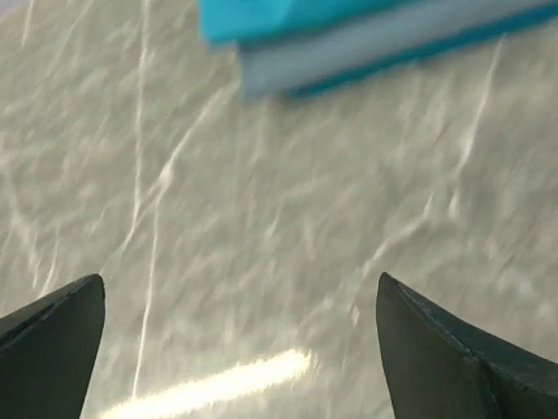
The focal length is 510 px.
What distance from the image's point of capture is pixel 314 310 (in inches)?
13.14

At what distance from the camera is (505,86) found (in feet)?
1.112

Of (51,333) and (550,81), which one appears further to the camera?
(550,81)

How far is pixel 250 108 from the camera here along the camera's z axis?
1.307ft

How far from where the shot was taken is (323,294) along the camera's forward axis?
335 mm

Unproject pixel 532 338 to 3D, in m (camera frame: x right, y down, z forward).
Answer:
(0.142, 0.073, 0.289)

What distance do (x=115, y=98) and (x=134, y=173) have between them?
8.1 cm

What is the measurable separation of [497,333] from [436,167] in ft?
0.359

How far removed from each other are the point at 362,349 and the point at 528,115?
0.591 feet

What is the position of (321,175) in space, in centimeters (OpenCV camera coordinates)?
(3.0, -2.4, 36.2)

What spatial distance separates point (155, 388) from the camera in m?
0.352

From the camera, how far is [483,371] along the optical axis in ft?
0.267

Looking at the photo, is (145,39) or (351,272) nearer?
(351,272)

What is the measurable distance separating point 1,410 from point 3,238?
0.407 meters

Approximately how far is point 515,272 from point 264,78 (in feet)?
0.653

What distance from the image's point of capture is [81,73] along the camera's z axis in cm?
47.2

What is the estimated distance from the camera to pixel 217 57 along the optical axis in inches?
16.70

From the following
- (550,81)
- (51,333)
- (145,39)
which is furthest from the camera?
(145,39)

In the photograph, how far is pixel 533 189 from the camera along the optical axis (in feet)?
1.030

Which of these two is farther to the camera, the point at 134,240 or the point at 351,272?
the point at 134,240

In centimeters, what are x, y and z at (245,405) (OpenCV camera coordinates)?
(-2.2, 12.8, 32.9)

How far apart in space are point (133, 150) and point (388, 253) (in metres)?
0.227

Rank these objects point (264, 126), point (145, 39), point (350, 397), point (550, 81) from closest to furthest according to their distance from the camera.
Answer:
point (350, 397), point (550, 81), point (264, 126), point (145, 39)
